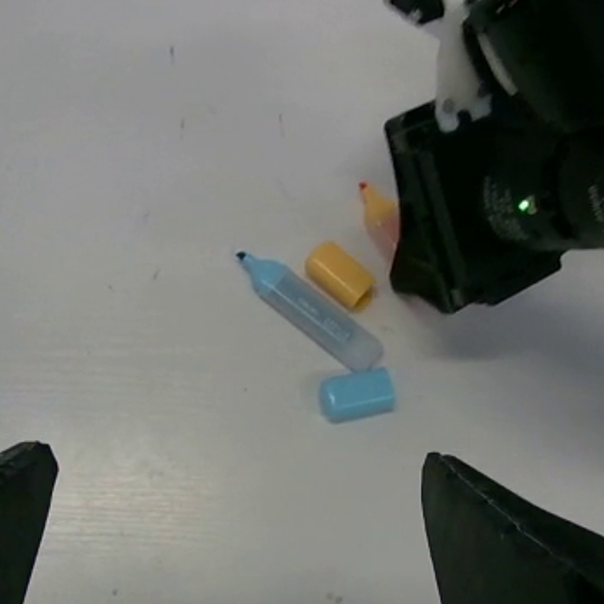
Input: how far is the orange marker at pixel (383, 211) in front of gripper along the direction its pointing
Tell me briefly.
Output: Roughly 10.9 in ahead of the tips.
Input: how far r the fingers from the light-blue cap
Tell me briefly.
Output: 9.5 in, roughly.
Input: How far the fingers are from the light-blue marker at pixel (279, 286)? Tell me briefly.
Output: Around 10.4 in, I'd say.
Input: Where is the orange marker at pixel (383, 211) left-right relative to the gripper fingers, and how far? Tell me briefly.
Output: Close to 3.2 in right.
